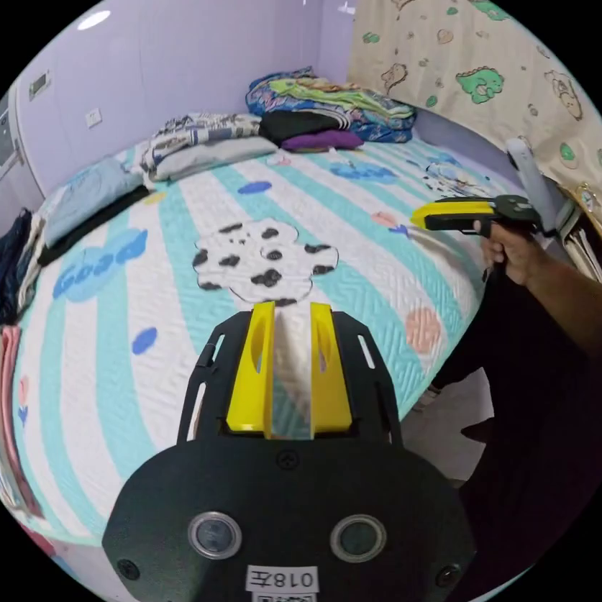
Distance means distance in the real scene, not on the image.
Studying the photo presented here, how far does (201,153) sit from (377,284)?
64.3cm

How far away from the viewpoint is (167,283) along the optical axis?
283 millimetres

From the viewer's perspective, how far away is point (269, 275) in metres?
0.31

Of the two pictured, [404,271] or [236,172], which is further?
[236,172]

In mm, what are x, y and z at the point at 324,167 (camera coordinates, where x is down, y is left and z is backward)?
(-446, -82, -590)

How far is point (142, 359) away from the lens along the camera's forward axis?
0.21m

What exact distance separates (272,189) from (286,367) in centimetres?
44.0

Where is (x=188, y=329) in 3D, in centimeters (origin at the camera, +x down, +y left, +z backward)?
(3.7, 14.8, -24.1)

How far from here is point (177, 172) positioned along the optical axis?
480 mm

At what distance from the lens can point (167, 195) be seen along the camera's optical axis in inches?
17.76

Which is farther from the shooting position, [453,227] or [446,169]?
[446,169]

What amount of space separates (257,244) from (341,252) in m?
0.15

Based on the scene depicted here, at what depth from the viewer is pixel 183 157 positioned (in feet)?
1.53

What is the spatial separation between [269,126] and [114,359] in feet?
2.94

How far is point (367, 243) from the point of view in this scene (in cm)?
36.8

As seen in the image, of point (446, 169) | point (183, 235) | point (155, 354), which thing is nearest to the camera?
point (155, 354)

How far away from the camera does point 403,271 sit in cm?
33.0

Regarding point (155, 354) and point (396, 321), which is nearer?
point (155, 354)

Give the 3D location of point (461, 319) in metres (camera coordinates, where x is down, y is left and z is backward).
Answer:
(0.033, -0.294, -0.303)

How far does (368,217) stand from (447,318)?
273 millimetres

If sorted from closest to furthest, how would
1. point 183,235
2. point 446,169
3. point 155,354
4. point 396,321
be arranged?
point 155,354, point 396,321, point 183,235, point 446,169

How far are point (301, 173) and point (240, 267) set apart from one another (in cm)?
41.0

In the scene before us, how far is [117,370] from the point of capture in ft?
0.63
